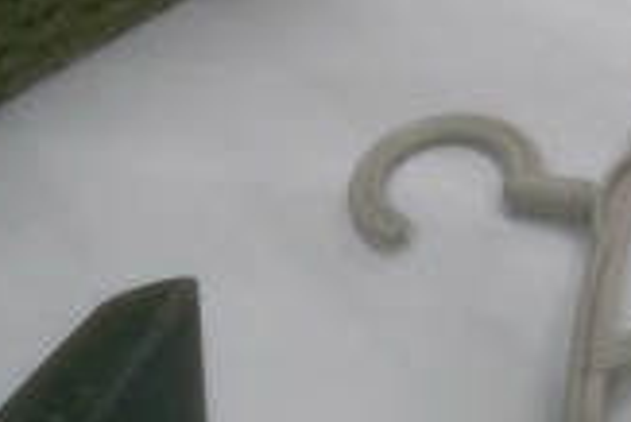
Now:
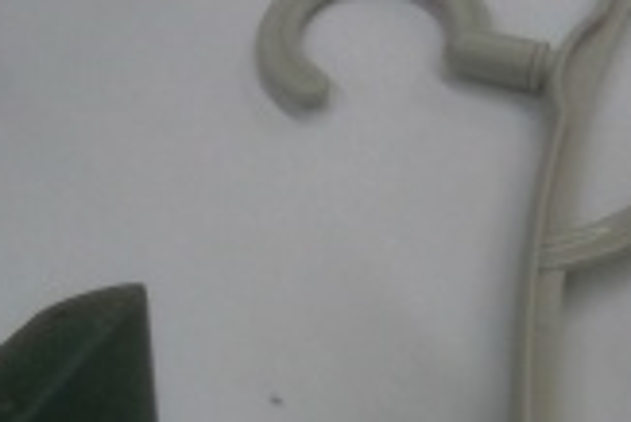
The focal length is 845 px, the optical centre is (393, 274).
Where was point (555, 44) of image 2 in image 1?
[596, 181]
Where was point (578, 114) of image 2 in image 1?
[618, 238]
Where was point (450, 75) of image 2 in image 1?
[511, 212]
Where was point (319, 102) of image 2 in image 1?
[400, 240]
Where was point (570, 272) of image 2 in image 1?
[611, 374]
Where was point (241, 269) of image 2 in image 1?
[336, 380]
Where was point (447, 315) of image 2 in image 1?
[507, 414]
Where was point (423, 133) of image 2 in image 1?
[486, 261]
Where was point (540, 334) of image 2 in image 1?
out of view
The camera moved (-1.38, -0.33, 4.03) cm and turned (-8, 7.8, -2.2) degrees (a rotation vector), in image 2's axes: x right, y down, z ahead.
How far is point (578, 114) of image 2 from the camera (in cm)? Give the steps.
Same point in image 1: (618, 238)
Lens distortion: small
Without the rotation = (618, 238) rotated by (8, -7.8, 2.2) degrees = (504, 127)
Parallax in x = 504 − 578 = -74 px
Pixels from centre = 504 − 393 = 111 px
Depth = (focal length × move right − pixels from centre × move ahead) / parallax = (845 × (-1.38) − 111 × 4.03) / (-74) = (-1166.1 − 447.33) / (-74) = -1613.43 / (-74) = 21.8 cm
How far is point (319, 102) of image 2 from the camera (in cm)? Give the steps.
Same point in image 1: (400, 240)
Lens distortion: small
Without the rotation = (400, 240) rotated by (8, -7.8, 2.2) degrees = (287, 118)
Parallax in x = 287 − 319 = -32 px
Pixels from centre = 287 − 393 = -106 px
Depth = (focal length × move right − pixels from centre × move ahead) / parallax = (845 × (-1.38) − (-106) × 4.03) / (-32) = (-1166.1 − (-427.18)) / (-32) = -738.92 / (-32) = 23.1 cm
